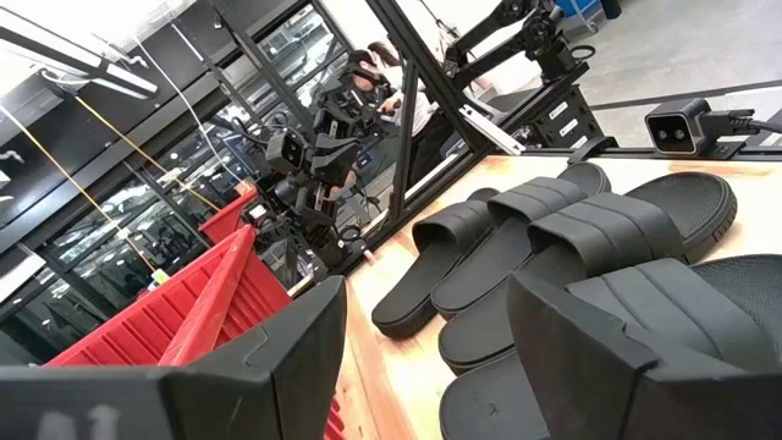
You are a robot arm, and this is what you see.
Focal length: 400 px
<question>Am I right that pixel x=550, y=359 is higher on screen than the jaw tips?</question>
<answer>No.</answer>
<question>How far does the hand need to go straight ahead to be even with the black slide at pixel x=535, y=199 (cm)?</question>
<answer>30.4cm.</answer>
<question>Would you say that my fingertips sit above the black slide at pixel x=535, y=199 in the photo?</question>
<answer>No.</answer>
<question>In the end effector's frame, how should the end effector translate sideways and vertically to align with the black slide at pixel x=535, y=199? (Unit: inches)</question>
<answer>Right: 5.4in / down: 2.5in.</answer>
